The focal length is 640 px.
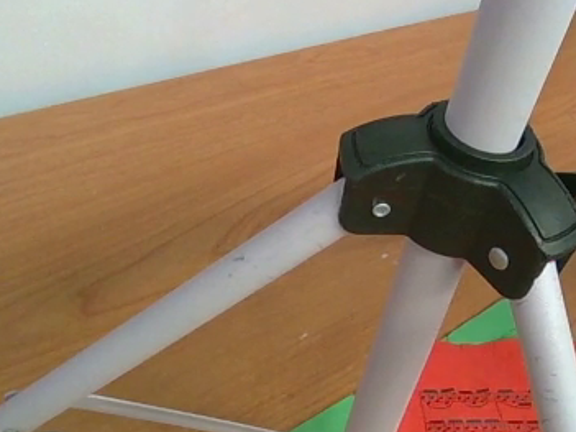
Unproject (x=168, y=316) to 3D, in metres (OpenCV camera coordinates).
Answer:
(-0.032, 0.027, 0.179)

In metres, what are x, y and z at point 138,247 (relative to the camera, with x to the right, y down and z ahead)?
(-0.098, 0.021, 0.443)

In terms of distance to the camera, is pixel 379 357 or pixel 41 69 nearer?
pixel 379 357

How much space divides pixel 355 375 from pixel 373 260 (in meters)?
0.096

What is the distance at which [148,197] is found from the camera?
0.477 m

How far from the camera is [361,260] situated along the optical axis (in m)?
0.451

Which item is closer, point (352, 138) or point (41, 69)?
point (352, 138)

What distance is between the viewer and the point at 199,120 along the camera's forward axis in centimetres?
54.4

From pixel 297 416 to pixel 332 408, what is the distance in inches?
0.80

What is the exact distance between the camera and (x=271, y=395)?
372mm

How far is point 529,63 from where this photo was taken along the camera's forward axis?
0.127m

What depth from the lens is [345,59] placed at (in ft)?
2.091

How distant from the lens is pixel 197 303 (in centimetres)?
17.3

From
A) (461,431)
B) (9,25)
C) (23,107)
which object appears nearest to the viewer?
(461,431)

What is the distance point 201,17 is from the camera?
57.4 centimetres

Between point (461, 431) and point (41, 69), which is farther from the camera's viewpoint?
point (41, 69)

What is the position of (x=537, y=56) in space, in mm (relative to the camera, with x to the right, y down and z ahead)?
(51, -33, 126)

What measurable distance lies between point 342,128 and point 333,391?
0.256m

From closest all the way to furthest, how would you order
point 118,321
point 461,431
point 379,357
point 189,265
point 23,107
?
point 379,357
point 461,431
point 118,321
point 189,265
point 23,107

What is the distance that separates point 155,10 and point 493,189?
0.464 meters

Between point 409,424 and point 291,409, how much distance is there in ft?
0.223

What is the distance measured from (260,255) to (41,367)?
0.848ft

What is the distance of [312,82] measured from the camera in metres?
0.603
